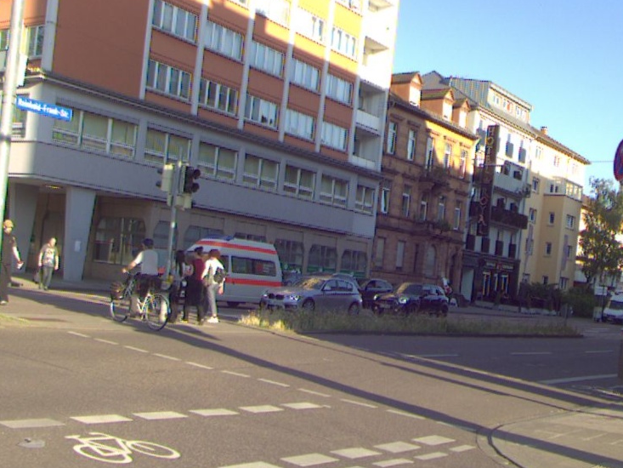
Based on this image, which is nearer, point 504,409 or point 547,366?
point 504,409

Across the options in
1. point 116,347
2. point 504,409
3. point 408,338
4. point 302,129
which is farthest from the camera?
point 302,129

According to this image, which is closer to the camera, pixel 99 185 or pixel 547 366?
pixel 547 366

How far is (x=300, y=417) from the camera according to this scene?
898 cm

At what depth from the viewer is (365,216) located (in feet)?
180

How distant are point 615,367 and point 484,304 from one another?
46111mm

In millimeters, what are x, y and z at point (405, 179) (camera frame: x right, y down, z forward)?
(6687, -3647, 58914)

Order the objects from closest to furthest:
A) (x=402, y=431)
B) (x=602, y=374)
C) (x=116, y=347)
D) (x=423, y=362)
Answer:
(x=402, y=431)
(x=116, y=347)
(x=423, y=362)
(x=602, y=374)

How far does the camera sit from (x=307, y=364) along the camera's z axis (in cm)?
1402

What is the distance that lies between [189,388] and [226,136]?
3476 centimetres

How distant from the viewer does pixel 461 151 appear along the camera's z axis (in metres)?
65.4

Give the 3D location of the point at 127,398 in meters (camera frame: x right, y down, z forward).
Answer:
(-1.92, 1.67, 8.86)

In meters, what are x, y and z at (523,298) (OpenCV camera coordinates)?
(17.14, 4.99, 66.79)

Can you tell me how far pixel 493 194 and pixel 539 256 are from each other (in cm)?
1146

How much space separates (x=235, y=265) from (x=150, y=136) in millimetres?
13000

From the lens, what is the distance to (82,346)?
12.6m

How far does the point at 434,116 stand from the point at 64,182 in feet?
108

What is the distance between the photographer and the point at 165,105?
135 feet

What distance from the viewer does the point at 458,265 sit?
2590 inches

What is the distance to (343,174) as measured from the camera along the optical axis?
52314 millimetres

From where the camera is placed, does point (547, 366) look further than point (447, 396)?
Yes

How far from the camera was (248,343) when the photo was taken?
52.9ft

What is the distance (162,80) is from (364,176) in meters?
17.4
